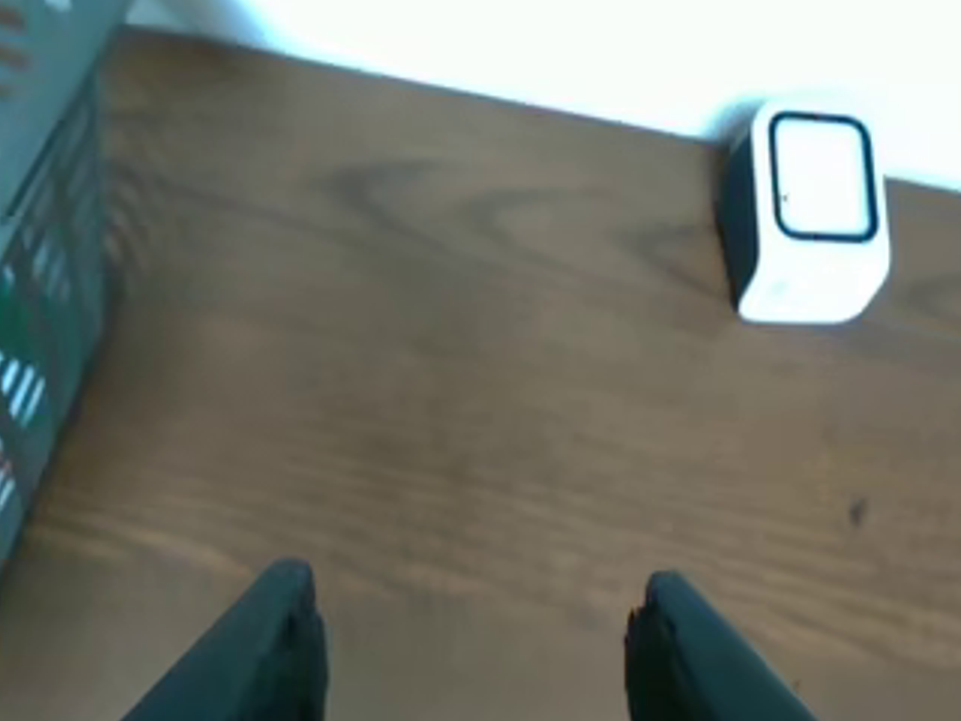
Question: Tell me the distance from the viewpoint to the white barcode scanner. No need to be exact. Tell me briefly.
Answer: Seen from the camera, the white barcode scanner lies at a depth of 607 millimetres.

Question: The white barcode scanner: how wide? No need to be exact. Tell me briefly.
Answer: The true width of the white barcode scanner is 102 millimetres.

